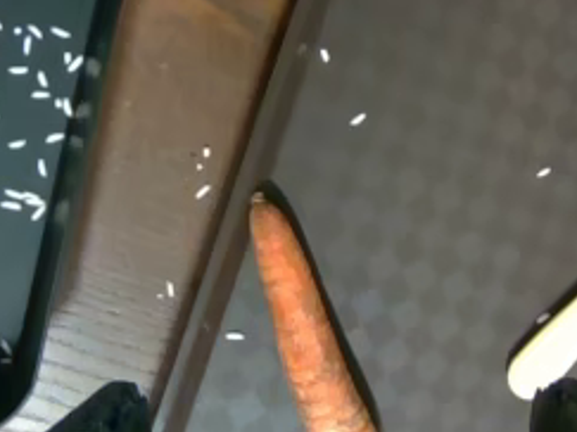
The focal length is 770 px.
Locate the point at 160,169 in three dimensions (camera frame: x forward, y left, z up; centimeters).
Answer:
(29.9, 4.9, 1.8)

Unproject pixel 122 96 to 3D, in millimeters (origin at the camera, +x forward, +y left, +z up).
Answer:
(292, 62, 45)

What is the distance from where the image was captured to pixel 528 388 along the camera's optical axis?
0.339 metres

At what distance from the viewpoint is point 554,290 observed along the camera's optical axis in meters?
0.338

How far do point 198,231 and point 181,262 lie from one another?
13 millimetres

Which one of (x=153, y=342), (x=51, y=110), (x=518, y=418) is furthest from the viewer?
(x=518, y=418)

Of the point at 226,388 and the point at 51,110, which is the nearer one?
the point at 51,110

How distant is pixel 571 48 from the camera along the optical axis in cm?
32.4

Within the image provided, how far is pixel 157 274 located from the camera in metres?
0.304

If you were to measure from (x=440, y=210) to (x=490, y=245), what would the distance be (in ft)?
0.093

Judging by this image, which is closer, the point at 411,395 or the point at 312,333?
the point at 312,333

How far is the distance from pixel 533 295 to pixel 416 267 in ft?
0.186

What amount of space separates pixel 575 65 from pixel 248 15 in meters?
0.145

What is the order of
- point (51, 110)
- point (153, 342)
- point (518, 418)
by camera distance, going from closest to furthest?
point (51, 110)
point (153, 342)
point (518, 418)

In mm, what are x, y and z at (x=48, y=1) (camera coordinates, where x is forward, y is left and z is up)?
(279, 87, 78)

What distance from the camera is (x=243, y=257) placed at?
307mm

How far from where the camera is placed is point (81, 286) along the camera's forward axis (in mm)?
299

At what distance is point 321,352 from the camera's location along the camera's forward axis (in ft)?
0.978

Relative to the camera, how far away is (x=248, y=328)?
312 mm

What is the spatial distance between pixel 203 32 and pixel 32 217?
0.306 ft

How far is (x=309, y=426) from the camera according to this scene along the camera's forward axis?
0.303 meters

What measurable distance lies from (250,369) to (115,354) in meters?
0.053
